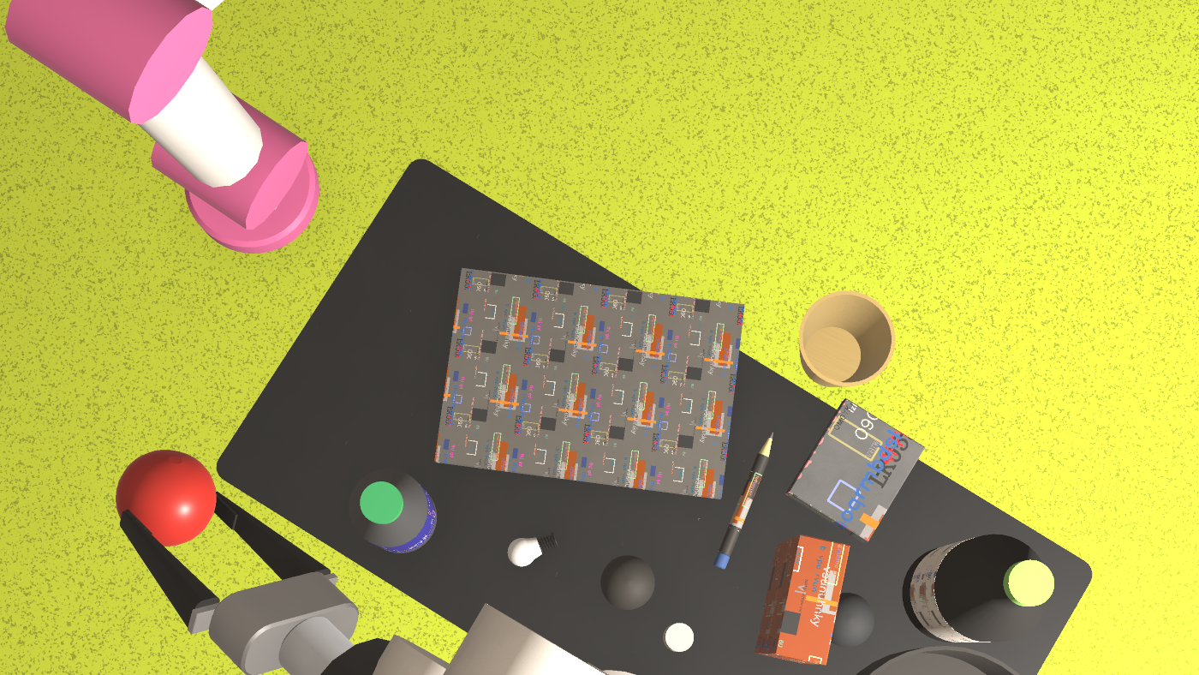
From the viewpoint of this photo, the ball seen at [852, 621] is 1.62m away.
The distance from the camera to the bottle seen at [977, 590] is 1.44m.
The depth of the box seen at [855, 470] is 1.65m.
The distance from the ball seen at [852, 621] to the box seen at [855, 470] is 0.12m.
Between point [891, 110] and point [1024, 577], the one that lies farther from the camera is point [891, 110].
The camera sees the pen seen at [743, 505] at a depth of 1.66m.
